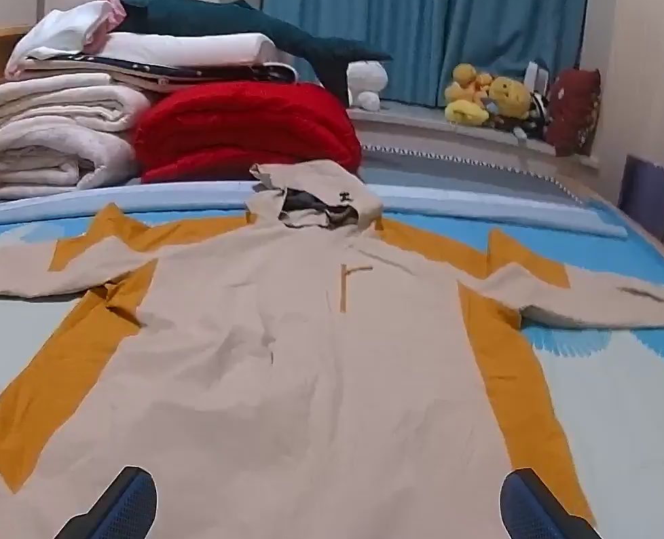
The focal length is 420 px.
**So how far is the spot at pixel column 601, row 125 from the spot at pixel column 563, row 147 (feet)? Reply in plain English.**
About 0.8 ft apart.

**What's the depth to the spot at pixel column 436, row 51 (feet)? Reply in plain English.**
It's 6.4 ft away.

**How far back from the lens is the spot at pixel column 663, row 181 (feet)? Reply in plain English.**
Estimated at 3.6 ft.

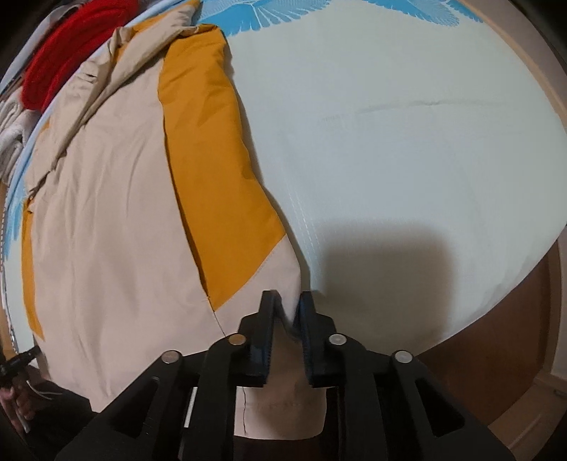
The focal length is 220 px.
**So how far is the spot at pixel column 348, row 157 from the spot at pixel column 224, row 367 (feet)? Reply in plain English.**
About 0.5 ft apart.

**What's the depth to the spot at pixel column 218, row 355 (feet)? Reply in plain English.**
It's 0.2 ft away.

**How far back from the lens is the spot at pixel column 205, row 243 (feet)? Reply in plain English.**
Estimated at 0.5 ft.

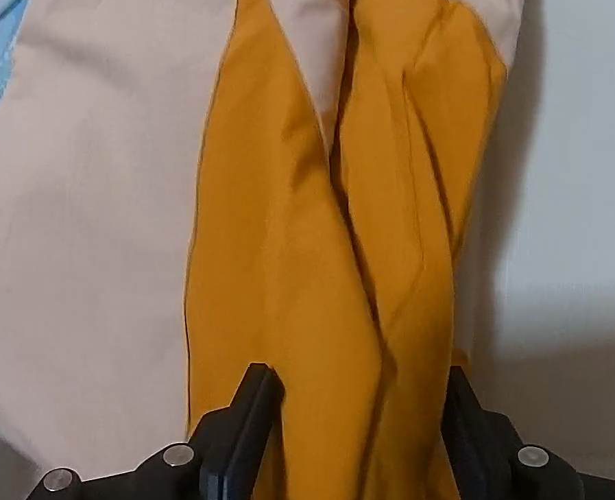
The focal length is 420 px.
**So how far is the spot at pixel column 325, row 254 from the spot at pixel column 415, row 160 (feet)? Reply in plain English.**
About 0.1 ft apart.

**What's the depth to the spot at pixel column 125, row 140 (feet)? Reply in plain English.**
It's 0.6 ft away.

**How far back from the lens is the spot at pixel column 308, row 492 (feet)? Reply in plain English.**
Estimated at 0.3 ft.

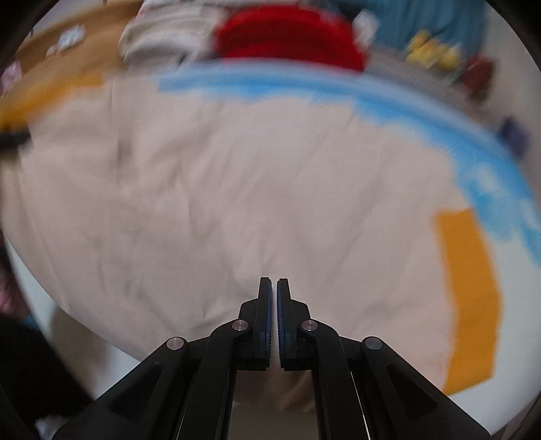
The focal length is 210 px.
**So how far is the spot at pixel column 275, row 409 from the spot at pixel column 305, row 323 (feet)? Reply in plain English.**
About 0.3 ft apart.

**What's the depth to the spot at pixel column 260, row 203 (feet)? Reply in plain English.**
It's 0.7 ft away.

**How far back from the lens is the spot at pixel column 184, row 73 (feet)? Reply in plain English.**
Estimated at 1.9 ft.

